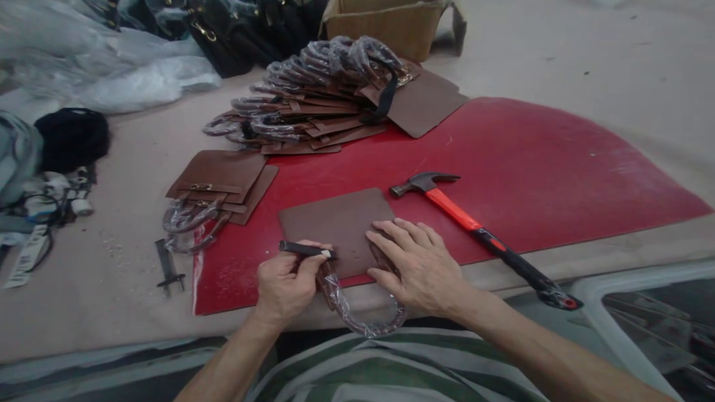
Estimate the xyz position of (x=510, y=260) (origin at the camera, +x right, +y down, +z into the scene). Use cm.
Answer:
(19.8, 10.4, 31.9)

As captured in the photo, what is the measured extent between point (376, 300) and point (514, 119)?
0.497 metres

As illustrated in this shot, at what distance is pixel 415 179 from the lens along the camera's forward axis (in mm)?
362

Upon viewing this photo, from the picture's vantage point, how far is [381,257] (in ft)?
1.052

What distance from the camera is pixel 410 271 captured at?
27.6 centimetres

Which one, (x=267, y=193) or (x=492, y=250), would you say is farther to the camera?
(x=267, y=193)

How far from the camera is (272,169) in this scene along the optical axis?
405 millimetres

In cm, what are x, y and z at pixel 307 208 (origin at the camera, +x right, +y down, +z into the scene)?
(-9.0, 1.7, 36.4)

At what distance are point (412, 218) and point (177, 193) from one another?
17.85 inches

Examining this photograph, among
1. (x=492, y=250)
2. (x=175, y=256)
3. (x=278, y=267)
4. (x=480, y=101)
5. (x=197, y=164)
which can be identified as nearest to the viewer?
(x=278, y=267)

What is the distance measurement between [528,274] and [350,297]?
0.766 feet

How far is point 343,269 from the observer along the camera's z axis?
1.024 feet

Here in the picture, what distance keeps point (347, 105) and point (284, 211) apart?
0.331 m

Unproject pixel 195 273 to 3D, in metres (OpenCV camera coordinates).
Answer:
(-0.270, 0.162, 0.317)

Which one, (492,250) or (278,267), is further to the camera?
(492,250)

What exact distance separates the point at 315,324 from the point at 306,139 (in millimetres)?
421

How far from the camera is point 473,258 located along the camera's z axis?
0.340 meters

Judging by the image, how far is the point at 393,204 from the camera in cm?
36.4

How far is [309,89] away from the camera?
1.540ft

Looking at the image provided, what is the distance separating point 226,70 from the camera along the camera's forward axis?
580 millimetres

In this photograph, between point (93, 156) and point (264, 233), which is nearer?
point (264, 233)

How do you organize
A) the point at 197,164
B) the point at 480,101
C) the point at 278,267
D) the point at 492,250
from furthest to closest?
the point at 480,101
the point at 197,164
the point at 492,250
the point at 278,267

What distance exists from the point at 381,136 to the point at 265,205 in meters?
0.294
